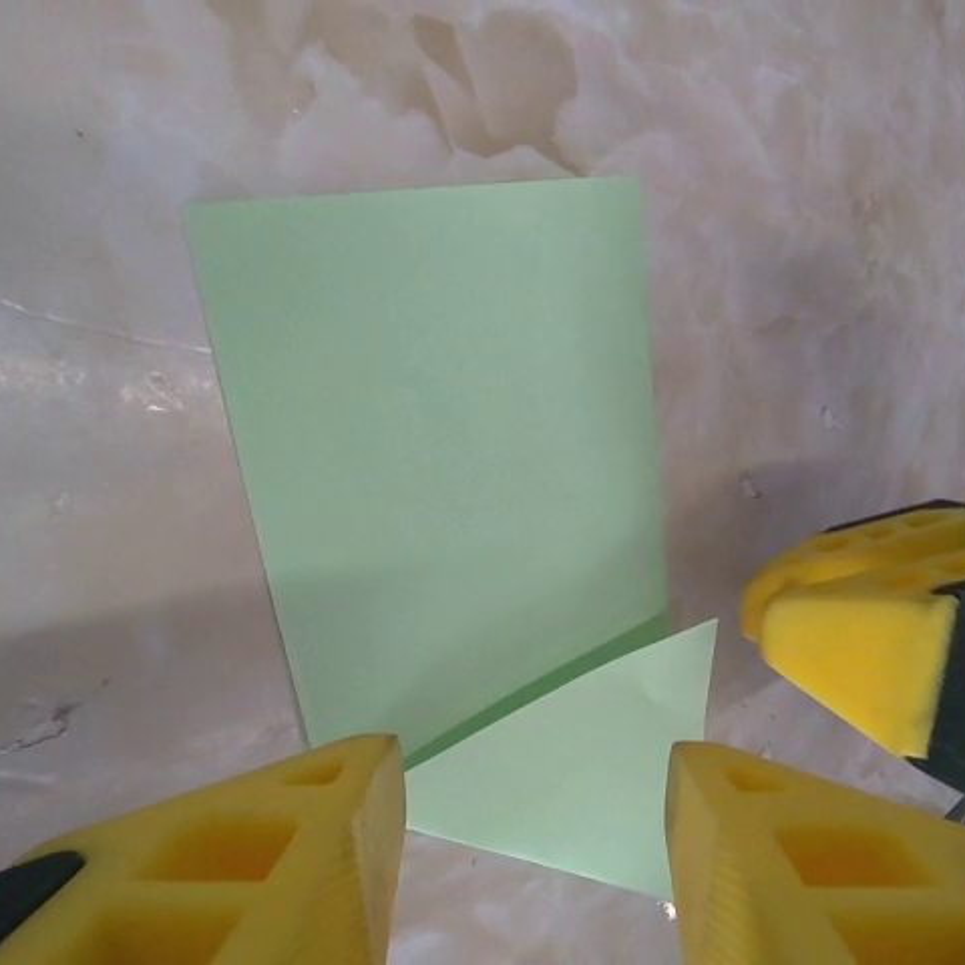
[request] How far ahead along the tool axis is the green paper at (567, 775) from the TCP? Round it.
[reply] Around 7 cm forward.
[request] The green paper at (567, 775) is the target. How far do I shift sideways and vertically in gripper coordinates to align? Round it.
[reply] It's 1 cm right and 7 cm down in the gripper's frame.
